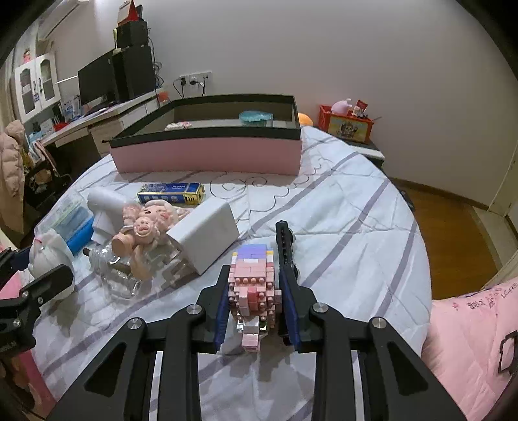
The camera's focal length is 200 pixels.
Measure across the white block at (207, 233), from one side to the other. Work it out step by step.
Physical size ≈ 4.1 cm
Edge pixels: (190, 212), (223, 252)
Size in the image = sqrt((223 - 190)^2 + (252 - 212)^2) = 52 px
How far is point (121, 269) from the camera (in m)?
0.134
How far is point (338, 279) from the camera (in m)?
0.139
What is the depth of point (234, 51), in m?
0.931
